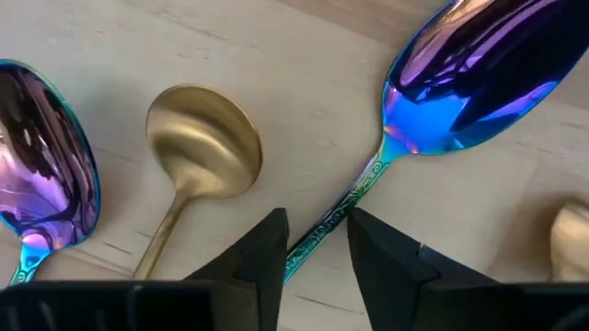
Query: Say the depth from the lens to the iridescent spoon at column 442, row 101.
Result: 9 cm.
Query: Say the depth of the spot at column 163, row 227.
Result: 9 cm.
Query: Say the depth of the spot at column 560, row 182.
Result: 10 cm.
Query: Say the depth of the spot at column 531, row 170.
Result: 9 cm.
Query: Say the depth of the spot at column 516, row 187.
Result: 10 cm.
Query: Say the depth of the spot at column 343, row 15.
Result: 9 cm.
